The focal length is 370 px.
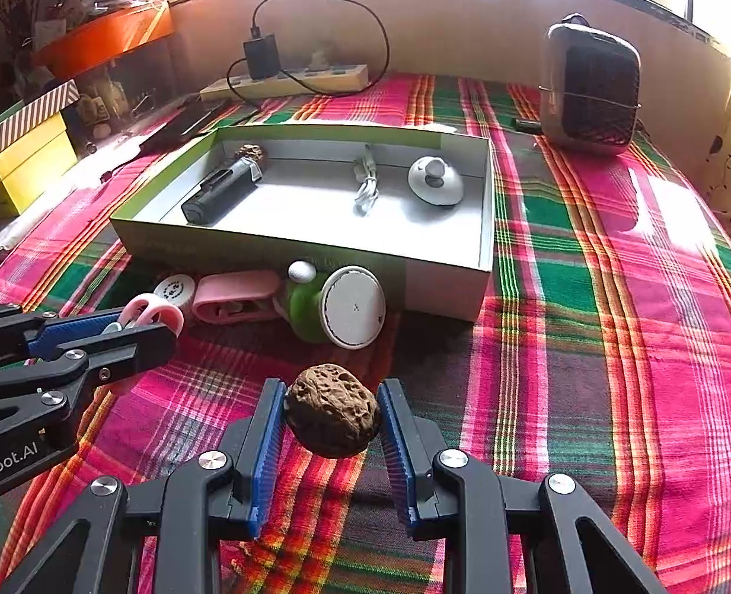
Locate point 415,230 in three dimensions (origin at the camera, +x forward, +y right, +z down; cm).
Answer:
(22.8, 3.2, -4.2)

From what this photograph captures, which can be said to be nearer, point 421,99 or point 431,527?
point 431,527

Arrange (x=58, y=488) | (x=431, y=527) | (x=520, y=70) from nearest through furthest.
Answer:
(x=431, y=527), (x=58, y=488), (x=520, y=70)

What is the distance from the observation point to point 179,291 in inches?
6.98

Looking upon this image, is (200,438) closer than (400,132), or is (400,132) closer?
(200,438)

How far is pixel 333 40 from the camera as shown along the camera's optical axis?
497mm

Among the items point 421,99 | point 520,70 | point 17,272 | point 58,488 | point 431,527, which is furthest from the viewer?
point 520,70

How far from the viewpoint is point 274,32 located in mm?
495

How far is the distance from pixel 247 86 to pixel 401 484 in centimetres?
54.6

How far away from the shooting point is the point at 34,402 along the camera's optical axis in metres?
0.065

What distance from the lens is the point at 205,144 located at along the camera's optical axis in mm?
285

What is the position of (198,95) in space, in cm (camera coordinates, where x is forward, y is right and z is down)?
(50.5, -27.6, -34.8)

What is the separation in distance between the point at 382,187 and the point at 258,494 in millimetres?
233

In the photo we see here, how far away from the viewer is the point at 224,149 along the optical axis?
31.0 centimetres

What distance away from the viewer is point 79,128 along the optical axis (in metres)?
0.453

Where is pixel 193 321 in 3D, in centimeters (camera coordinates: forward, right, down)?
(18.3, -9.3, 1.3)

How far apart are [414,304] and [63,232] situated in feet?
1.135

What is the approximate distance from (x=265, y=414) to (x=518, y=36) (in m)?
0.607

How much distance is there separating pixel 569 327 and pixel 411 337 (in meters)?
0.088

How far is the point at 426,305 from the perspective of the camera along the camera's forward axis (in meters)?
0.180

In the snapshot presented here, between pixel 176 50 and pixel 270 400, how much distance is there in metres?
0.738

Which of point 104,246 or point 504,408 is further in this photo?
point 104,246

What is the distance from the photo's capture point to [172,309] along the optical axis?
14.0 cm
